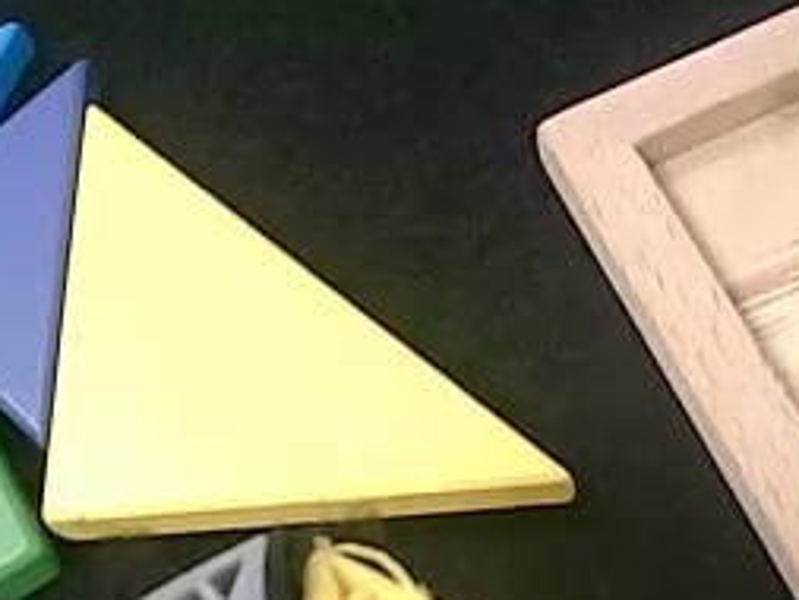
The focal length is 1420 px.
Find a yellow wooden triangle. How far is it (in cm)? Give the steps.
Pixel: (216, 377)
Edge pixels: (151, 532), (335, 295)
Apparent size = √((335 - 151)² + (532 - 295)²) = 300 px
Real size ≈ 3.8 cm
Distance from the camera = focal length · real size / apparent size = 1420 · 3.8 / 300 = 18.0 cm
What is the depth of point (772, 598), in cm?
16.3
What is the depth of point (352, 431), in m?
0.175
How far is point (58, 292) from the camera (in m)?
0.193
